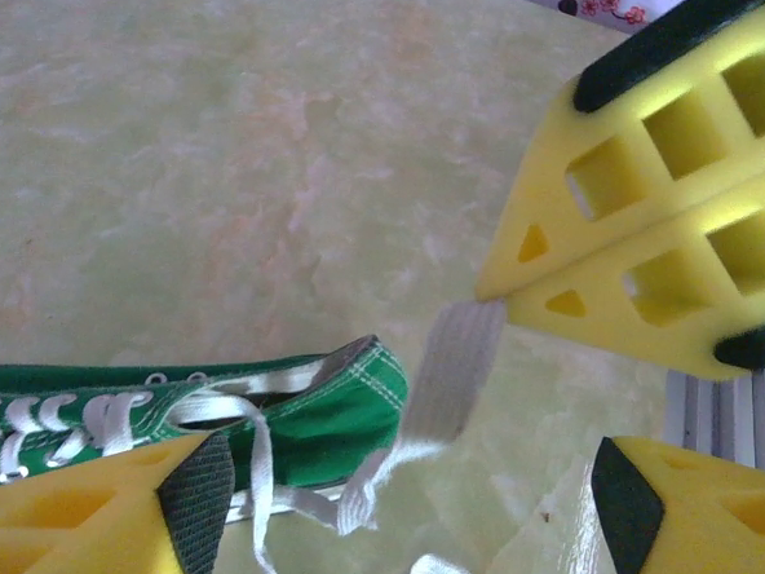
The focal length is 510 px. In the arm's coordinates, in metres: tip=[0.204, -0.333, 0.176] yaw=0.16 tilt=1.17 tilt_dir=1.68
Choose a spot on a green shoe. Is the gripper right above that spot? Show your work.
Green shoe: pixel (331, 406)
Spot straight below the gripper: (412, 428)
Gap right in the picture ≈ -0.021 m
Gap up in the picture ≈ 0.050 m
Picture right, in the arm's axes = (cos(yaw), sin(yaw)) = (cos(0.16), sin(0.16)) = (0.987, 0.159)
Picture up, in the arm's axes = (-sin(yaw), cos(yaw)) = (-0.159, 0.987)
Move = gap right × picture right + gap up × picture up = -0.021 × (0.987, 0.159) + 0.050 × (-0.159, 0.987) = (-0.029, 0.046) m
Goal = tip + move = (0.204, -0.333) + (-0.029, 0.046) = (0.175, -0.287) m
Distance to move = √((-0.029)² + 0.046²) = 0.054 m
Lined up (within 0.02 m)? 0.054 ≥ 0.02, so no
